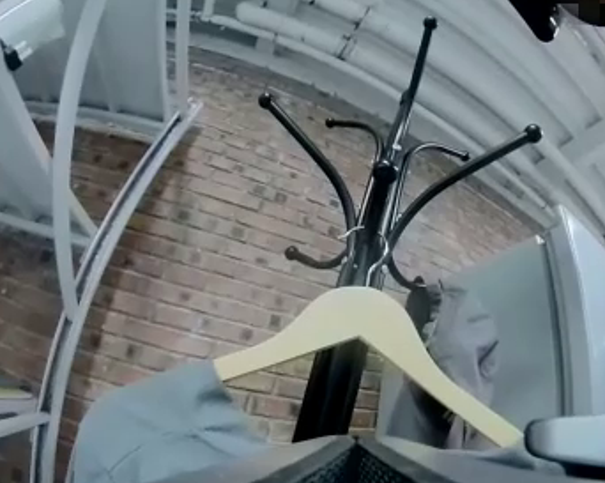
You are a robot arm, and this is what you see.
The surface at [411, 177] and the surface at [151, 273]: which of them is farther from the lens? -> surface at [411, 177]
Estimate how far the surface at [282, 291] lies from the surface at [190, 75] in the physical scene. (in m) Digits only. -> 1.068
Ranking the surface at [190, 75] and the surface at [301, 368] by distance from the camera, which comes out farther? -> surface at [190, 75]
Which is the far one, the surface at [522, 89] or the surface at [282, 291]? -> surface at [522, 89]
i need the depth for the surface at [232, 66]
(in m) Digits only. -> 1.253
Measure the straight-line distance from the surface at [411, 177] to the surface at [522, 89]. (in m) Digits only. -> 0.981
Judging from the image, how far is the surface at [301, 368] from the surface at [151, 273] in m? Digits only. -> 0.505
